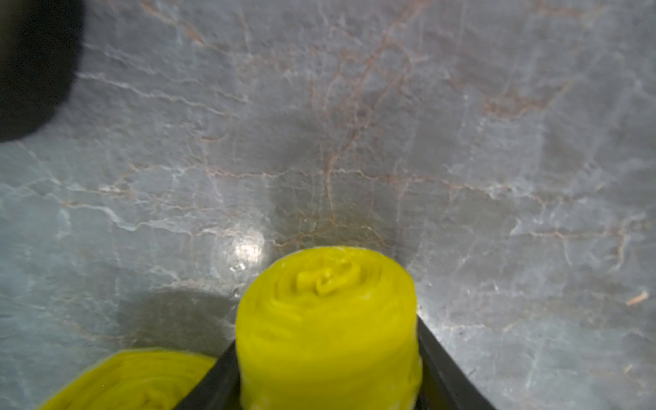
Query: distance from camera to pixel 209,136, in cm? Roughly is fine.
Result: Approx. 8 cm.
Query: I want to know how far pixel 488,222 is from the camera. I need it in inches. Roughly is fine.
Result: Approx. 3 in.
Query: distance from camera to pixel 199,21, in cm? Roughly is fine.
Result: Approx. 7 cm.
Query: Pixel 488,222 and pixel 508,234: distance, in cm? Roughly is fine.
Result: Approx. 1 cm.
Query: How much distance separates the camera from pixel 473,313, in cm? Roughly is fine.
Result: Approx. 10 cm.
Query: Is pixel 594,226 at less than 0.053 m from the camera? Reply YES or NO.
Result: NO.
